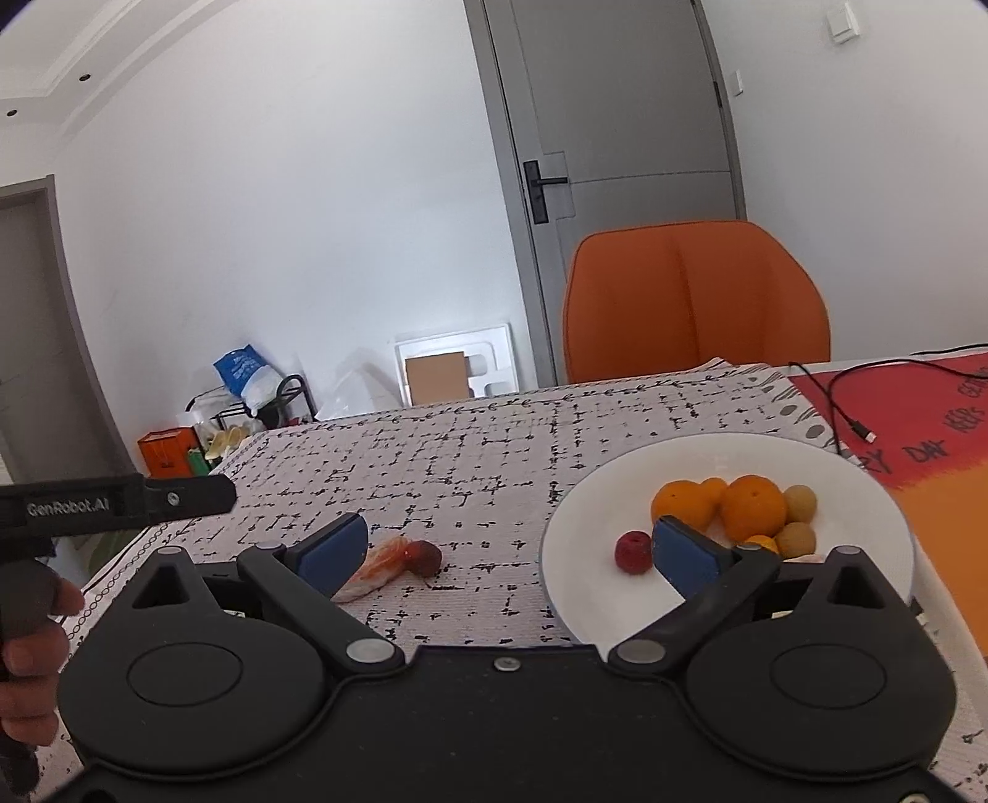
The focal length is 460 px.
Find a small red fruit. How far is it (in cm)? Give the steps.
Position in the image: (426, 556)
Edges: (405, 550), (441, 568)
Apparent size = sqrt((441 - 405)**2 + (568 - 550)**2) = 40 px
Real size ~ 2.5 cm
Depth = focal length * real size / apparent size = 460 * 2.5 / 40 = 28.8 cm
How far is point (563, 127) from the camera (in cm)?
141.3
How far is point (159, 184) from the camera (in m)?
1.553
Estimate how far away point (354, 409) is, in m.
1.679
